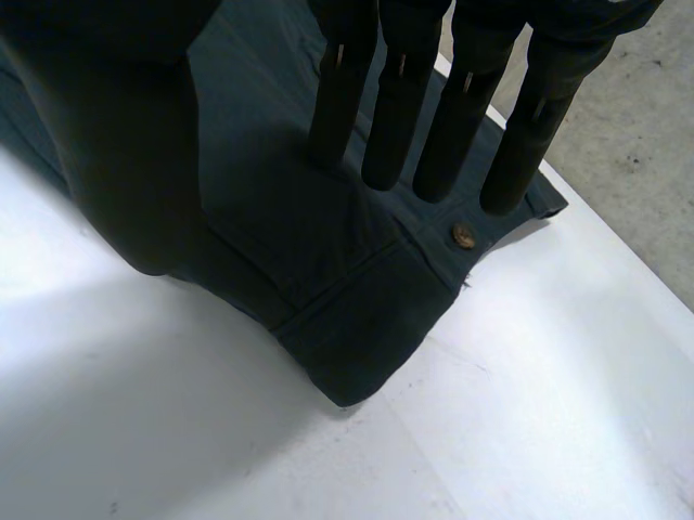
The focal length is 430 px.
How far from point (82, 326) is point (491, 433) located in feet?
0.573

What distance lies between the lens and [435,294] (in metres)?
0.216

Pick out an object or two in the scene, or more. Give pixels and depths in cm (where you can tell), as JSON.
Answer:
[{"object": "cloth", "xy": [326, 272], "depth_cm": 18.3}, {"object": "brown button", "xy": [463, 236]}]

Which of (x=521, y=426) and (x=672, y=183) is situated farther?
(x=672, y=183)

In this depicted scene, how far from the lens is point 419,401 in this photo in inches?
7.35

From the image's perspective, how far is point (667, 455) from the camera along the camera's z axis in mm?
271

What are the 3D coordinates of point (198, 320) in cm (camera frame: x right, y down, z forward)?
(-5.2, 2.3, 15.4)

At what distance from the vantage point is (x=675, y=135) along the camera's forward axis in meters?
0.522

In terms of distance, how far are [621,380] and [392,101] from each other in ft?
0.930

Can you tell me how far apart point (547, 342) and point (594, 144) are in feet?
1.390

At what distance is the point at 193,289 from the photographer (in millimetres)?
160

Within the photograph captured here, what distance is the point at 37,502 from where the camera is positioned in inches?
3.97

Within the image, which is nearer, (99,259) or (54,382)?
(54,382)

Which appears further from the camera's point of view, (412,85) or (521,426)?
(521,426)

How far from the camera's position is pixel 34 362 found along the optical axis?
11.9cm

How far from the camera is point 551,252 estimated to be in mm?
383

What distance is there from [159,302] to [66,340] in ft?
0.101

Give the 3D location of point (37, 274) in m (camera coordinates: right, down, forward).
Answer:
(-0.097, 0.006, 0.134)
